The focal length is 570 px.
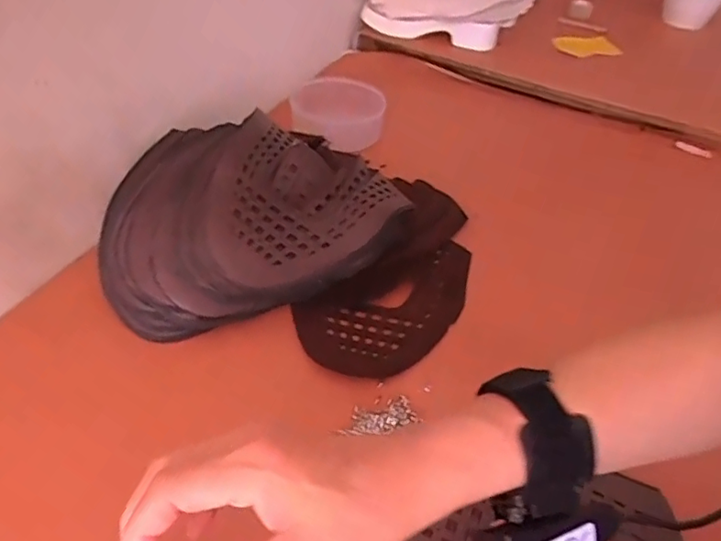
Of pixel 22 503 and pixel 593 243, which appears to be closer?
pixel 22 503

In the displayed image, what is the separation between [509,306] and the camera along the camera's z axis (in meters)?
1.817

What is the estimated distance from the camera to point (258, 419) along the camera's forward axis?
0.571m

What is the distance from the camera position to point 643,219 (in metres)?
1.468

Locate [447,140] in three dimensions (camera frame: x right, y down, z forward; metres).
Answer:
(0.163, -0.244, 1.068)

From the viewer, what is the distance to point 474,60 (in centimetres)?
88.2

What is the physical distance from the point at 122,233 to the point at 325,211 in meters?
0.199

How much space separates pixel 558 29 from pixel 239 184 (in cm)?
63.1

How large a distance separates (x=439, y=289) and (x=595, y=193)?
0.931 m

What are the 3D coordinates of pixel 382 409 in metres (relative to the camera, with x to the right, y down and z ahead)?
(0.021, 0.128, 0.521)

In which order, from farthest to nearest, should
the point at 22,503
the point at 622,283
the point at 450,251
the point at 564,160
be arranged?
the point at 622,283 > the point at 564,160 > the point at 450,251 > the point at 22,503

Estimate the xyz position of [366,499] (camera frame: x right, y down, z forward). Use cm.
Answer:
(0.2, 9.4, 23.4)

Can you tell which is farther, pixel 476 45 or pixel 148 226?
pixel 476 45

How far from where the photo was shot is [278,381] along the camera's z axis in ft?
1.853

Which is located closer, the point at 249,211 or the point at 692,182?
the point at 249,211

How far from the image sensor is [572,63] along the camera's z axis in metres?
0.936

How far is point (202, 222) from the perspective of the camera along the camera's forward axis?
0.543 m

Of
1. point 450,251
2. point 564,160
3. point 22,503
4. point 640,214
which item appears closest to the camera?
point 22,503

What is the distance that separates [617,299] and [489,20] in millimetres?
1209

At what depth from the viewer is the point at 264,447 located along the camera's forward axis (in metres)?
0.234

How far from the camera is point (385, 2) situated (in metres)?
0.865

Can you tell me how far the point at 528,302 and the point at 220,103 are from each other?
1307 mm

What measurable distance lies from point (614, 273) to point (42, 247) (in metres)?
1.520
